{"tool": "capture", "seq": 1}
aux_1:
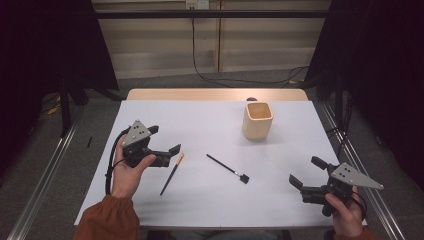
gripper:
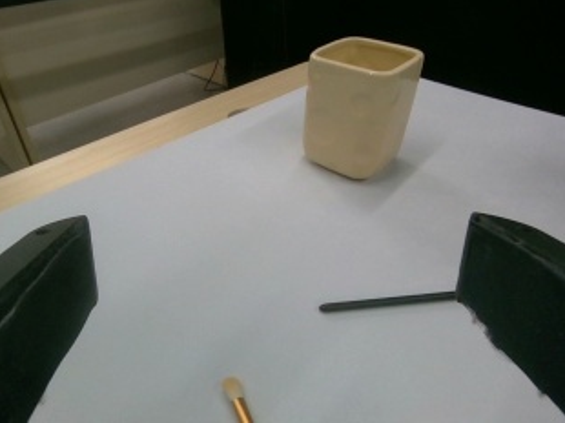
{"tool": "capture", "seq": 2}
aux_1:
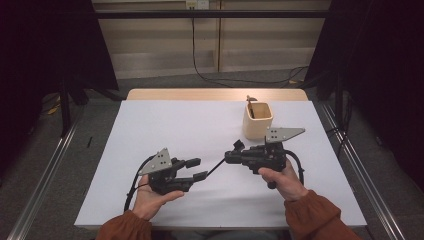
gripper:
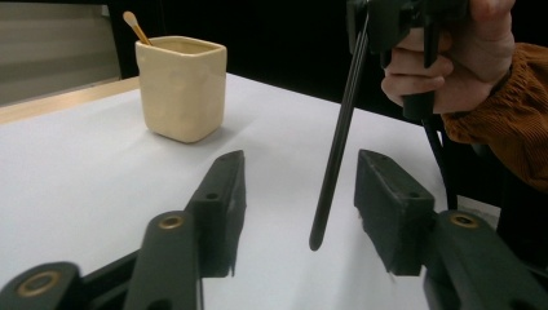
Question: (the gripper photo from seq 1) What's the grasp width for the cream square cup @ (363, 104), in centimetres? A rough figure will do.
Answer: The real-world width of the cream square cup @ (363, 104) is close to 10 centimetres.

